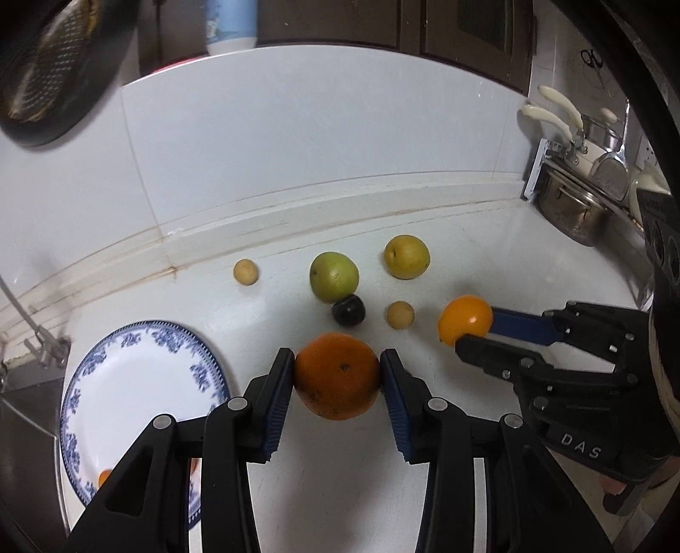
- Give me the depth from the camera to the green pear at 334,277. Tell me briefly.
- Close to 233 mm.
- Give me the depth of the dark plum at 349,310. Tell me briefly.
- Close to 228 mm.
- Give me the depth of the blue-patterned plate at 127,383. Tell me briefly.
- Close to 180 mm.
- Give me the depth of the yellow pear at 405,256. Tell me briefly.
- Close to 258 mm.
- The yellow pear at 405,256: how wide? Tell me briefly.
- 49 mm, roughly.
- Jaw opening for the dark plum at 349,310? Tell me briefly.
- Somewhere near 29 mm.
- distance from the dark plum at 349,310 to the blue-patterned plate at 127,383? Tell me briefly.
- Roughly 230 mm in a straight line.
